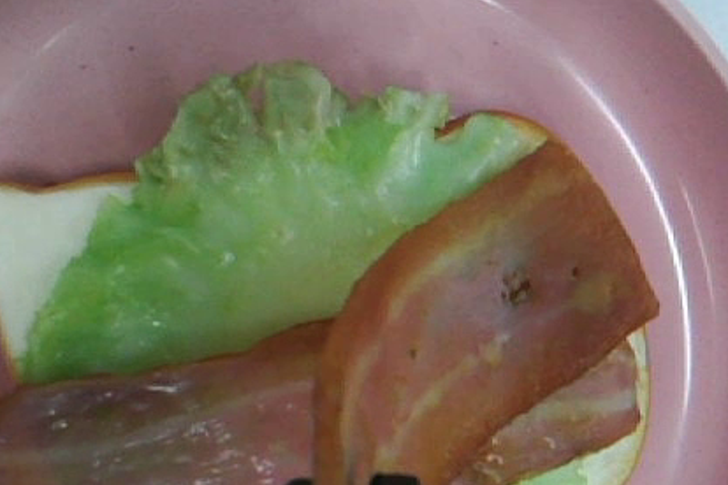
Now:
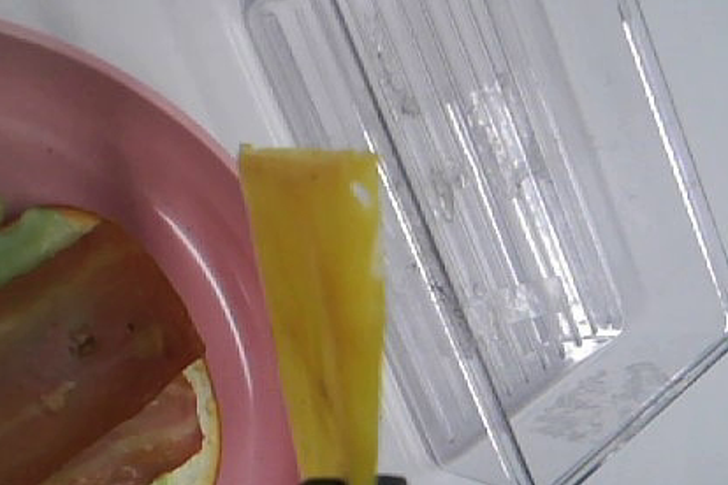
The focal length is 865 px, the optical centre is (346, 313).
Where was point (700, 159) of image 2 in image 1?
out of view
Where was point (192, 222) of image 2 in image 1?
[653, 144]
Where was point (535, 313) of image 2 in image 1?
out of view
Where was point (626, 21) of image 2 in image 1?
out of view
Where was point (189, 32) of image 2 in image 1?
out of view
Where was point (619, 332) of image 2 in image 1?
out of view
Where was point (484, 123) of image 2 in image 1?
out of view
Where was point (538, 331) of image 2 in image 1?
out of view
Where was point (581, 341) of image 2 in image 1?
out of view
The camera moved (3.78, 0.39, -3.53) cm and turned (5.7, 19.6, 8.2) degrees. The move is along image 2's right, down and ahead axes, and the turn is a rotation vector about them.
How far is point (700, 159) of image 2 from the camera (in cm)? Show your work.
Same point in image 1: out of view, so can't triangulate
Estimated depth ≈ 41.7 cm
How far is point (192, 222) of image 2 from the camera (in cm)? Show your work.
Same point in image 1: (653, 144)
Lens distortion: small
With the camera's turn undone = (653, 144) rotated by (-5.7, -19.6, -8.2) degrees = (325, 220)
Disparity in x = 325 - 192 = 133 px
Pixels from centre = 325 - 346 = -21 px
Depth = (focal length × move right - pixels from centre × move ahead) / disparity = (865 × 3.78 - (-21) × (-3.53)) / 133 = (3269.7 - 74.13) / 133 = 3195.57 / 133 = 24.0 cm
